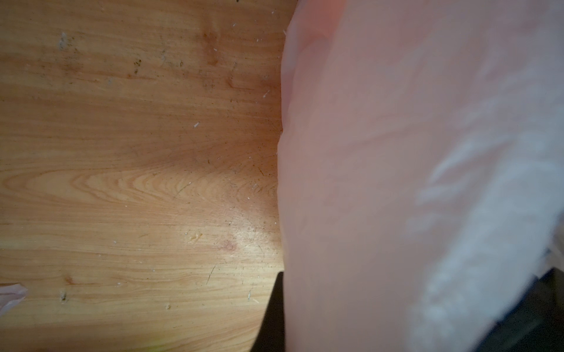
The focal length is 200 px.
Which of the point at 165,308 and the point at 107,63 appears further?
the point at 165,308

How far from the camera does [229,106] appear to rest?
17.7cm

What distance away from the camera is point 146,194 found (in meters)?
0.172

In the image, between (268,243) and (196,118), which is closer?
(196,118)

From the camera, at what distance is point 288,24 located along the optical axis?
17.8 centimetres

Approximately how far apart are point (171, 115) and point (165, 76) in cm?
2.9

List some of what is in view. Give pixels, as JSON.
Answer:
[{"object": "plastic bag", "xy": [397, 182]}]

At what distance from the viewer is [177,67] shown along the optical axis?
0.165 meters

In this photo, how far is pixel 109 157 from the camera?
6.41 inches

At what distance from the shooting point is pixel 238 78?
17.5cm

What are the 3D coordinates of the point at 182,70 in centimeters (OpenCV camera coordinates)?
(-8.8, -7.7, 16.6)

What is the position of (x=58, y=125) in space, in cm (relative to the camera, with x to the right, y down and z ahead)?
(-17.7, -3.2, 15.3)

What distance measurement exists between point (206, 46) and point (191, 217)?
141mm

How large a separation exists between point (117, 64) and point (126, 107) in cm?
3.0

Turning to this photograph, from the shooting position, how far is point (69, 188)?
160 millimetres

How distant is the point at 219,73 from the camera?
172 millimetres
